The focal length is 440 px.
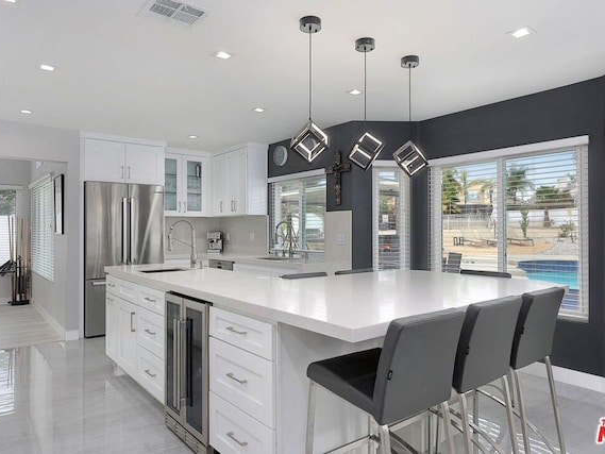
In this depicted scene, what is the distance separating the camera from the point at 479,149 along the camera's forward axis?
4356 millimetres

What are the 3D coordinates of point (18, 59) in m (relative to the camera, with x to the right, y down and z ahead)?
(-1.99, -1.18, 3.12)

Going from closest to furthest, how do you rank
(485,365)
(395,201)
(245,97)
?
(485,365), (245,97), (395,201)

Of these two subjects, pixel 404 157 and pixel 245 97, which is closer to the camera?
pixel 404 157

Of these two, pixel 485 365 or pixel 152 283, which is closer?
pixel 485 365

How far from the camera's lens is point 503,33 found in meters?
2.70

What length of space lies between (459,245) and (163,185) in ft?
12.6

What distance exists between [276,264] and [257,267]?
0.44 meters

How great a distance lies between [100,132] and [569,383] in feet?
18.2

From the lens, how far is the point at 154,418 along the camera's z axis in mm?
2972

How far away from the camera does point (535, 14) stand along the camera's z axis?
247 centimetres

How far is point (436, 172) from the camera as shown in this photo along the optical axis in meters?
4.85

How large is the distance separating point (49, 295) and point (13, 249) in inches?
99.9

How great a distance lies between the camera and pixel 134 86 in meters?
3.70

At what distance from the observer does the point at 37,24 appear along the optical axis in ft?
8.55

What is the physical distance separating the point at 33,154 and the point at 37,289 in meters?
3.08

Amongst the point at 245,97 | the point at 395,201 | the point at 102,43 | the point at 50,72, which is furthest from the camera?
the point at 395,201

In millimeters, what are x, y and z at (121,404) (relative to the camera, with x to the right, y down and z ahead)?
(-1308, 1286, 3212)

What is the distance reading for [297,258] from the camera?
5.42 m

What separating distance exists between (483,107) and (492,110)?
11 cm

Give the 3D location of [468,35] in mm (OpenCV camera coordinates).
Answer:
(1034, -1193, 2741)

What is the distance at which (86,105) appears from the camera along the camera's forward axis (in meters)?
4.27

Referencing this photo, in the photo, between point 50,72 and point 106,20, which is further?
point 50,72
